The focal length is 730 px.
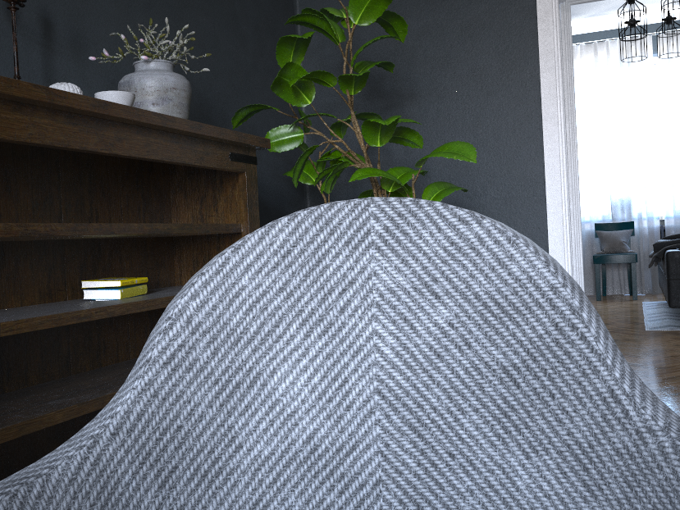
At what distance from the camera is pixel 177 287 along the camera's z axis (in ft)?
9.29

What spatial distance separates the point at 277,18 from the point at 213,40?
29.0 inches

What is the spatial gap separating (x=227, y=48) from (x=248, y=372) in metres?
2.95

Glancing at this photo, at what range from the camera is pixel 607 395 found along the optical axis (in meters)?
0.66

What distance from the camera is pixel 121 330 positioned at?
8.63 feet

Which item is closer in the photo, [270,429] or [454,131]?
[270,429]

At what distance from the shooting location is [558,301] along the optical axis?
709mm

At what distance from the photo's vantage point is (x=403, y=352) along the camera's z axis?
80 centimetres

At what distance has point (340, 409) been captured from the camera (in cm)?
80

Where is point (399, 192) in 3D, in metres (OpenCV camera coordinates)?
(0.25, -0.27, 3.08)

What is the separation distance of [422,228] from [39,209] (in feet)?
5.93

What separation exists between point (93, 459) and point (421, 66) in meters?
3.56

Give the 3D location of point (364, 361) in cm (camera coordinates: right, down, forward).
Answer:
(3, 12, 80)

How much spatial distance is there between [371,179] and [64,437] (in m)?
1.47

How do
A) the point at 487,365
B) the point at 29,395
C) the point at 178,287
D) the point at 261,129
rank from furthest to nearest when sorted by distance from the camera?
the point at 261,129 > the point at 178,287 > the point at 29,395 > the point at 487,365

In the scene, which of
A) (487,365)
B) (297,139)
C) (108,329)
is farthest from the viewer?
(297,139)

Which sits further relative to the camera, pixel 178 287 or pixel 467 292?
pixel 178 287

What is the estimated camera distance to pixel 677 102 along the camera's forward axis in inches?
298

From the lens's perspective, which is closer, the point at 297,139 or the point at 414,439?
the point at 414,439

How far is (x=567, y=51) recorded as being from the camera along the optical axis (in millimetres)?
4527

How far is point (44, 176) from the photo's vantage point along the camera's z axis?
2320mm

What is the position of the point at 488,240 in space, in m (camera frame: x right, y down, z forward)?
(0.16, -0.02, 0.77)

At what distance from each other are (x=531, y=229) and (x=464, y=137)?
1.99ft
